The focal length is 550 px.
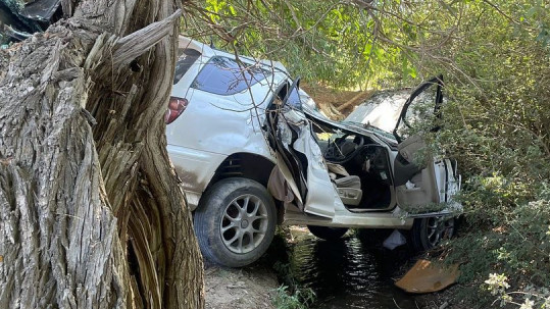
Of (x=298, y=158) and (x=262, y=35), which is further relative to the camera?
(x=298, y=158)

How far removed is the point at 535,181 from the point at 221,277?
9.87 ft

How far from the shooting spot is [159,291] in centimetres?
205

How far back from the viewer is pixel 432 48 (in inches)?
124

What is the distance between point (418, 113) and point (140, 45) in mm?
4834

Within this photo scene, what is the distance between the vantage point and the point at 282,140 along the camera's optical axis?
5.29 metres

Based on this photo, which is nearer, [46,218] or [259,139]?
[46,218]

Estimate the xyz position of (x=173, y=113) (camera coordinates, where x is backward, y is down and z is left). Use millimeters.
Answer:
(-4764, -348, 866)

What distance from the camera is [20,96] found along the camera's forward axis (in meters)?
1.44

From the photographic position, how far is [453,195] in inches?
223

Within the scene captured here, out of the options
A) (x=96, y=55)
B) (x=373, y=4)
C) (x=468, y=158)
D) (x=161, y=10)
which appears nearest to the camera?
(x=96, y=55)

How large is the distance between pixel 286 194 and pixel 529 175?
2.24 meters

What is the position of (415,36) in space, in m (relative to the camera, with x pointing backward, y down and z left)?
(-3.90, -0.84, -1.00)

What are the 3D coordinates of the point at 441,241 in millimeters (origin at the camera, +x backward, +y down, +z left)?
(-6512, 1047, -2009)

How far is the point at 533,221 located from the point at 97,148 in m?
3.81

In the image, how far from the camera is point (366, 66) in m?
4.84

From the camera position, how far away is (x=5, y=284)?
1267mm

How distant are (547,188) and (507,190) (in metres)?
0.51

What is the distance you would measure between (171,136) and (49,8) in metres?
2.92

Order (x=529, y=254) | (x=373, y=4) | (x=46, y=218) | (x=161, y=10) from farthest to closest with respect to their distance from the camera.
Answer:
(x=529, y=254), (x=373, y=4), (x=161, y=10), (x=46, y=218)

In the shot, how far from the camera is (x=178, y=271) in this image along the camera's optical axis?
2.16 meters

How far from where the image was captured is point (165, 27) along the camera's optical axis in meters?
1.71

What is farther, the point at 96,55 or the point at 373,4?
the point at 373,4
